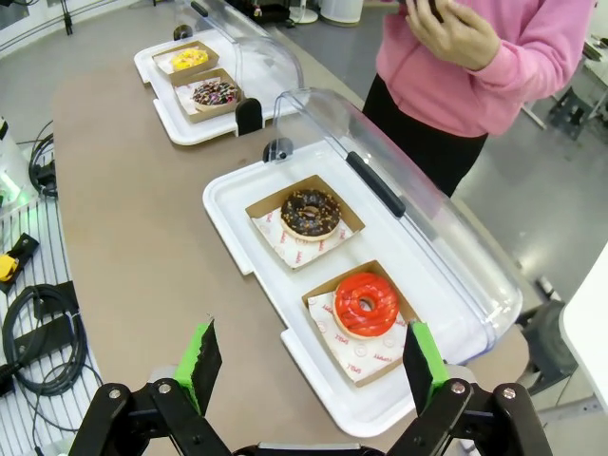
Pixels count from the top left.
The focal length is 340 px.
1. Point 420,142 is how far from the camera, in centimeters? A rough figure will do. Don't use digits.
eighty-three centimetres
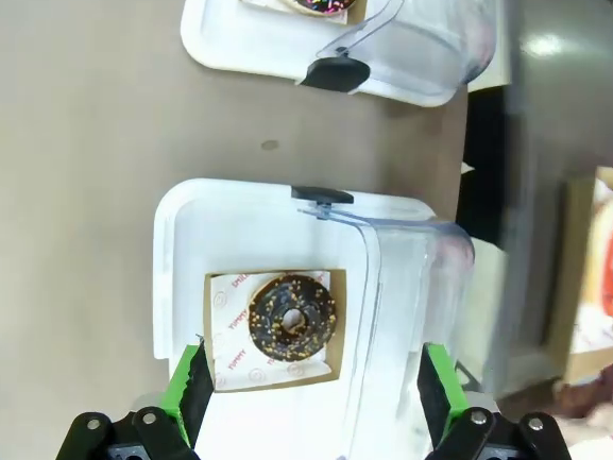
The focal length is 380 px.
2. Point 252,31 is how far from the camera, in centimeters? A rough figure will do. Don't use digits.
thirty-five centimetres
